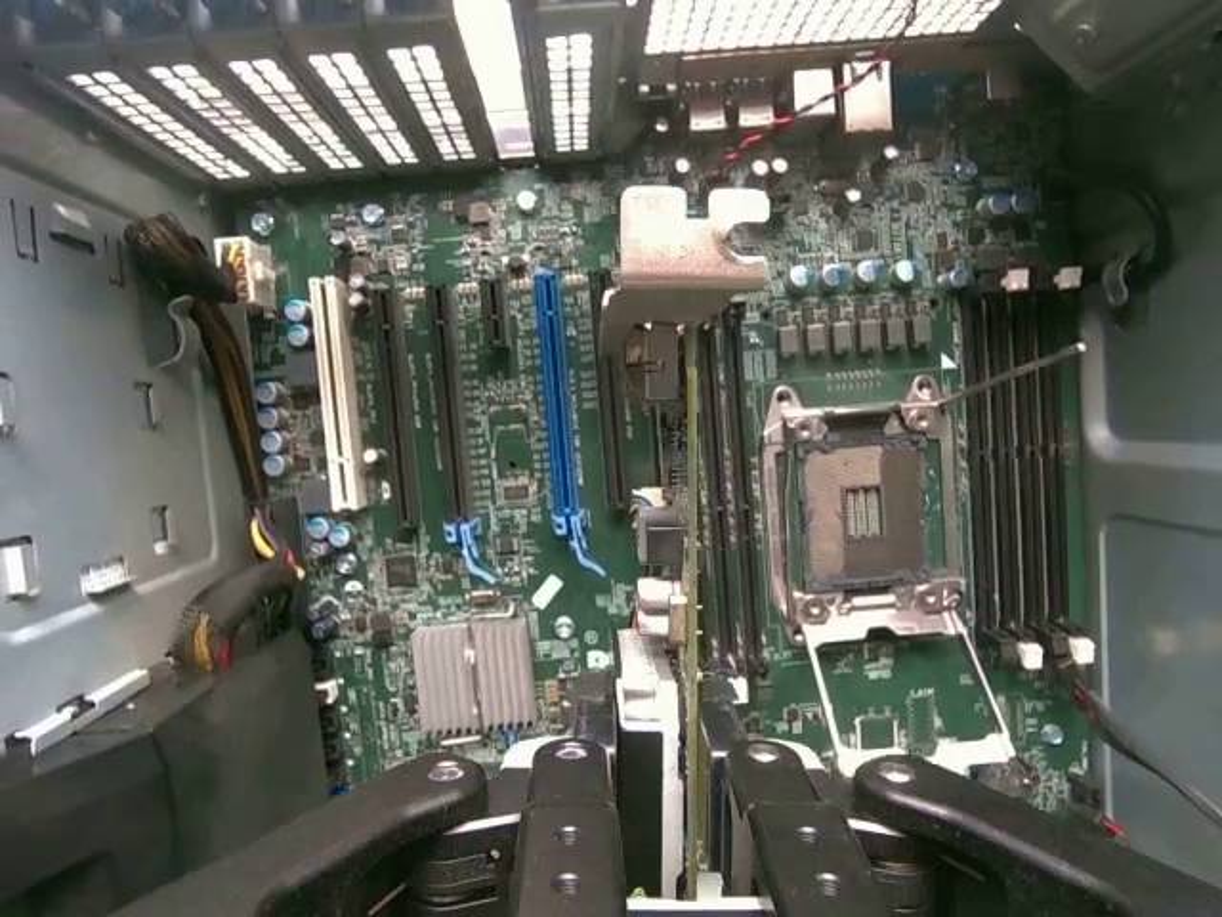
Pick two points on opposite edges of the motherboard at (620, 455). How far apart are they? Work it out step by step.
Physical size ≈ 31.6 cm
Edge pixels: (265, 467), (1076, 440)
Size in the image = √((1076 - 265)² + (467 - 440)²) = 811 px
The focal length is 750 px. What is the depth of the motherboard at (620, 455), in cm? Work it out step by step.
Distance from the camera = focal length · physical size / size in the image = 750 · 31.6 / 811 = 29.2 cm
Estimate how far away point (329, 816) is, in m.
0.09
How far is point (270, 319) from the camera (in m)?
0.28
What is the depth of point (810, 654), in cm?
27.6
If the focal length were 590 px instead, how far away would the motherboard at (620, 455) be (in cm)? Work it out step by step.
Distance from the camera = focal length · physical size / size in the image = 590 · 31.6 / 811 = 23.0 cm
